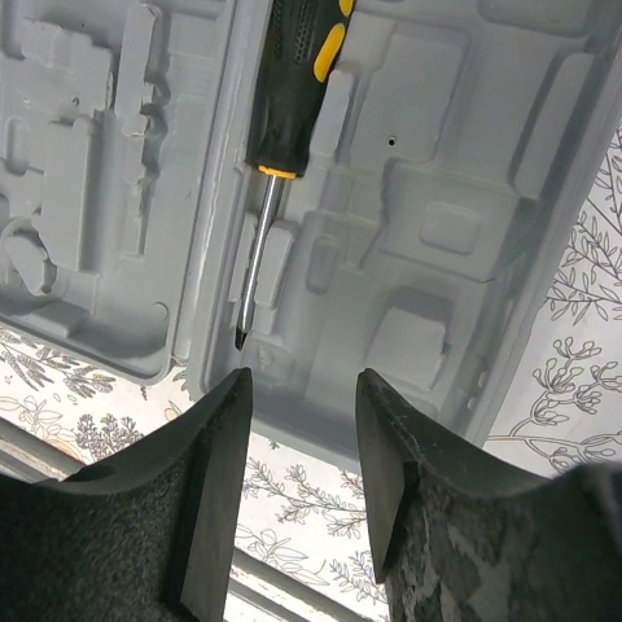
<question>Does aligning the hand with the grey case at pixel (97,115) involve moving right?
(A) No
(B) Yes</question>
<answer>(A)</answer>
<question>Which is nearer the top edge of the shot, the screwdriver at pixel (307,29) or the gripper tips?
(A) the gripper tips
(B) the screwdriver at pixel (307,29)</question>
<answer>(B)</answer>
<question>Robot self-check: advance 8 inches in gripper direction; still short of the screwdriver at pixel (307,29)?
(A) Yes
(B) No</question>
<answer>(B)</answer>
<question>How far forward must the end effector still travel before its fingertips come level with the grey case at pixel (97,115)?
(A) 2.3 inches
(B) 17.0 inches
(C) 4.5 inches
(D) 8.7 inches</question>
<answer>(C)</answer>
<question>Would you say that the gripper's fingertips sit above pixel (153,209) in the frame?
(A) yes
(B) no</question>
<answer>(B)</answer>
